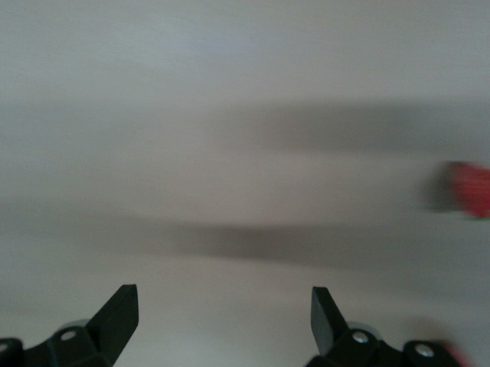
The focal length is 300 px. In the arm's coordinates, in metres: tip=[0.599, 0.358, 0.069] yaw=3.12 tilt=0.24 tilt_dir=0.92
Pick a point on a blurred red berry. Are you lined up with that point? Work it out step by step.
Blurred red berry: pixel (468, 188)
Where the gripper would land: (244, 234)
Offset right in the image: about 0.145 m
Offset up in the image: about 0.047 m
Image right, in the arm's axes = (cos(yaw), sin(yaw)) = (cos(3.12), sin(3.12)) = (-1.000, 0.022)
Image up, in the arm's axes = (-sin(yaw), cos(yaw)) = (-0.022, -1.000)
Move = offset right * image right + offset up * image up = 0.145 * (-1.000, 0.022) + 0.047 * (-0.022, -1.000) = (-0.146, -0.044) m
Goal = tip + move = (0.599, 0.358) + (-0.146, -0.044) = (0.453, 0.314) m
Distance to move = sqrt((-0.146)^2 + (-0.044)^2) = 0.152 m
Lined up (within 0.02 m)? 0.152 >= 0.02, so no
